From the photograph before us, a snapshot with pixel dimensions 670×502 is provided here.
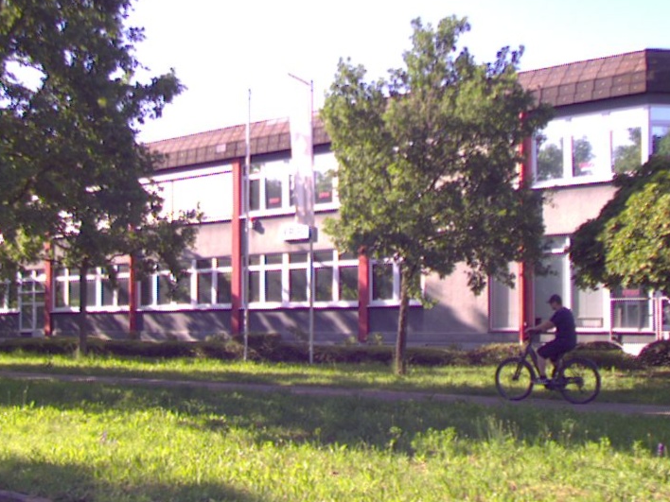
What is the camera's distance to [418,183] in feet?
70.2

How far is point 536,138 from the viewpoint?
21.2 m

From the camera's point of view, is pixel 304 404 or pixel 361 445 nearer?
pixel 361 445

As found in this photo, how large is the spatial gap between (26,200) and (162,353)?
575 inches

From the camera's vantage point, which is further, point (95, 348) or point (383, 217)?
point (95, 348)

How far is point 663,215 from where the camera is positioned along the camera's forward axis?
58.0ft

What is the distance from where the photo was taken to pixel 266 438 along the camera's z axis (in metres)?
11.2

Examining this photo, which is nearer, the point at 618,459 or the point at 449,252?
the point at 618,459

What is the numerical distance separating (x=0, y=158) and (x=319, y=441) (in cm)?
643

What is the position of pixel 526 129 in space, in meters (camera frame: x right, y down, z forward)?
(4.04, -2.49, 20.33)

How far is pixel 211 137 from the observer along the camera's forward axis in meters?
37.1

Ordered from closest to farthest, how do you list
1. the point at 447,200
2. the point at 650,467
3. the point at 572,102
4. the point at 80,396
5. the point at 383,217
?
the point at 650,467 → the point at 80,396 → the point at 383,217 → the point at 447,200 → the point at 572,102

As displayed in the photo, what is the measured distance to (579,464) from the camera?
9430mm

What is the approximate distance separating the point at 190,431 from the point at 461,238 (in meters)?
11.7

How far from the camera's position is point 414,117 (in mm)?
20607

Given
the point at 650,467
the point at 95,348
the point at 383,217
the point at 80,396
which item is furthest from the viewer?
the point at 95,348

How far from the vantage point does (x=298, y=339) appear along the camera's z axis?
28256 millimetres

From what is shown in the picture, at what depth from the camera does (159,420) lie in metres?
12.6

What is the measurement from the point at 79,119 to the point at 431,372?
453 inches

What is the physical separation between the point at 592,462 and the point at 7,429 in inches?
285

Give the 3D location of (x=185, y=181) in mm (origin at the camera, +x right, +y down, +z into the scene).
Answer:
(-6041, -2716, 37909)

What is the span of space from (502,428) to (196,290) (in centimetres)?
2650

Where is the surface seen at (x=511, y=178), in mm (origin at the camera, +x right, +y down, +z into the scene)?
(4218, -1678, 23004)
